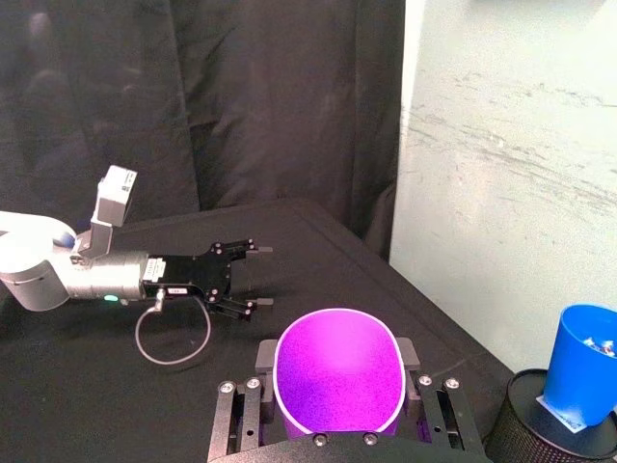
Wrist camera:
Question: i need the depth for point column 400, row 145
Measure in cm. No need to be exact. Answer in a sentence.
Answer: The distance from the camera to point column 400, row 145 is 103 centimetres.

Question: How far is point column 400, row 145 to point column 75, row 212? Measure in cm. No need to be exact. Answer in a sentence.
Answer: The distance separating point column 400, row 145 and point column 75, row 212 is roughly 80 centimetres.

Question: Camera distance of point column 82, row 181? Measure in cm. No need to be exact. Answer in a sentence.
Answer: The image puts point column 82, row 181 at a depth of 76 centimetres.

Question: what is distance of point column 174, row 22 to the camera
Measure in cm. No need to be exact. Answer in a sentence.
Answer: Along the camera's viewing axis, point column 174, row 22 is 70 centimetres out.

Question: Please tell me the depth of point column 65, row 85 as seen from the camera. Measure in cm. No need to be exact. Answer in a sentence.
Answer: Point column 65, row 85 sits 68 centimetres from the camera.

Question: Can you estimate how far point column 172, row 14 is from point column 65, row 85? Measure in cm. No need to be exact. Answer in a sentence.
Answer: The distance from point column 65, row 85 to point column 172, row 14 is 23 centimetres.

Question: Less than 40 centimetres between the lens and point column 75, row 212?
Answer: no

